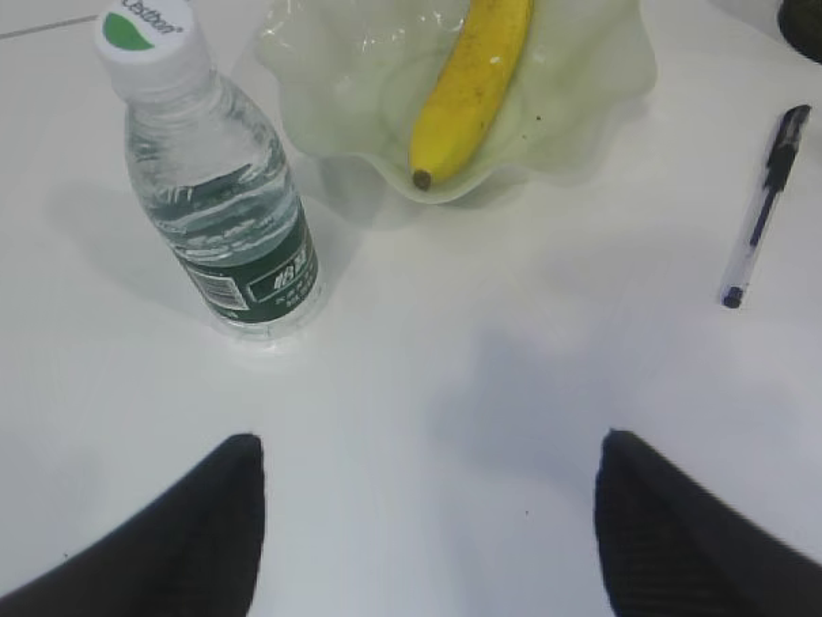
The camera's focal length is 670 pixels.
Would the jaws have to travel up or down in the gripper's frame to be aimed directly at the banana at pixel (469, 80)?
up

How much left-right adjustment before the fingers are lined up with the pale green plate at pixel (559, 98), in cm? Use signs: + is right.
8.3

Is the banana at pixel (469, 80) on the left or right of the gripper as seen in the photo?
right

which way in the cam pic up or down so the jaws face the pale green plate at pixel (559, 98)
up

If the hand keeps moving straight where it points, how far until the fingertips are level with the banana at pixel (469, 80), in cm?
29.9

